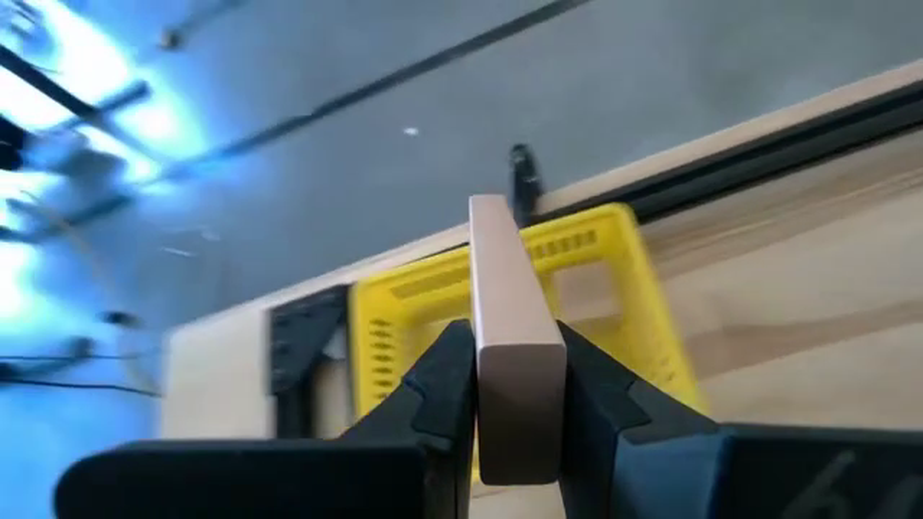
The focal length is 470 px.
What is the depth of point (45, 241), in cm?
201.1
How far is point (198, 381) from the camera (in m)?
0.334
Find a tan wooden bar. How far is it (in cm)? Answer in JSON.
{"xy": [508, 325], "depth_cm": 8.4}
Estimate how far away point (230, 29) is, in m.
2.258
